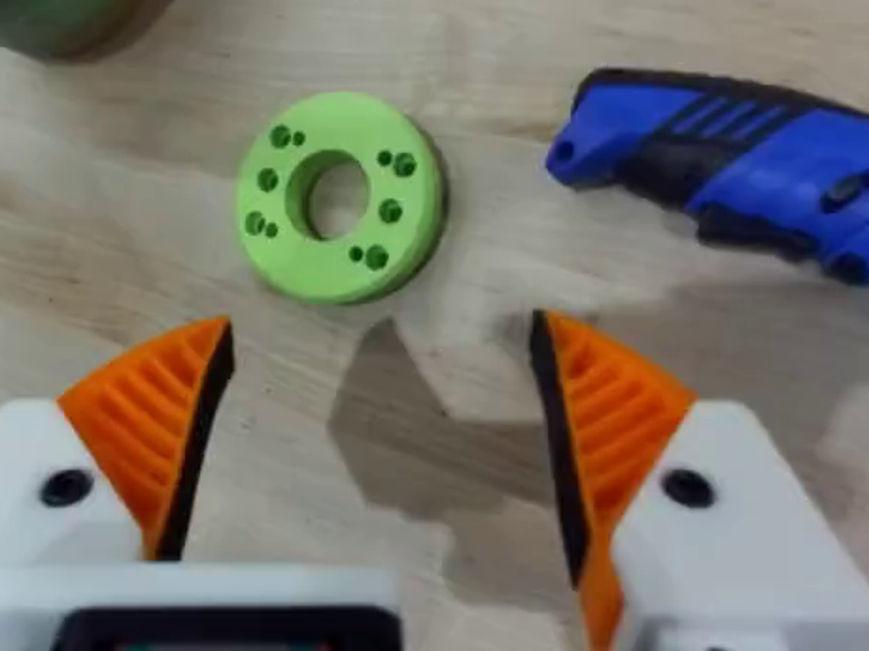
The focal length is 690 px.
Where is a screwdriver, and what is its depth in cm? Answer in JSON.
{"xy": [777, 165], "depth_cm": 21.1}
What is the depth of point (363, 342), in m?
0.295
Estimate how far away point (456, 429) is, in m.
0.279
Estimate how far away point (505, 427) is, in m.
0.272
